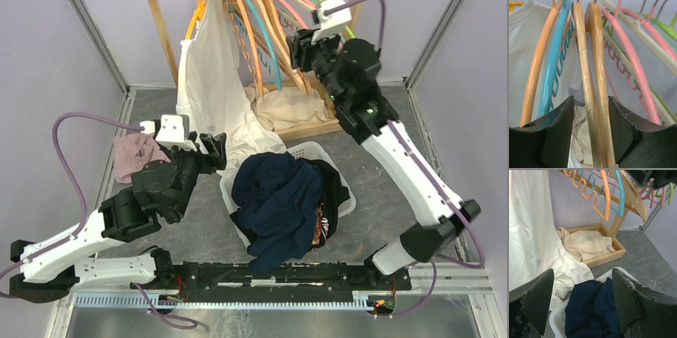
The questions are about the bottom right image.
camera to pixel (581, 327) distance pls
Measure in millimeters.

Roughly 353mm

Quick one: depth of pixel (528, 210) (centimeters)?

Roughly 22.2cm

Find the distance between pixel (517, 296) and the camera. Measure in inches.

Roughly 2.9in

